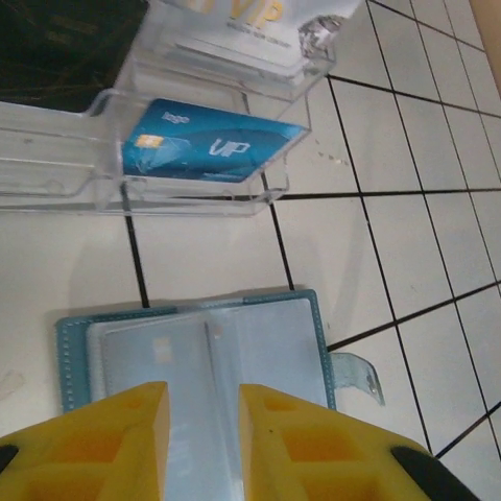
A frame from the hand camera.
### If a text caption were centered exactly between the black card near (1, 43) and the blue card near (209, 146), on which side of the caption would the blue card near (209, 146) be: left or right?
right

### Which of the black card near (1, 43) or the blue card near (209, 146) could a straight wire from the camera reach only using the longer length?
the blue card

### If a grayscale depth render shows close things white and distant things black, which would be whiter, the black card near (1, 43) or the blue card near (209, 146)?
the black card

### Held up as a printed transparency and seen from its reverse side, which side of the white card near (266, 25) would the black card near (1, 43) be on, right or left?
right

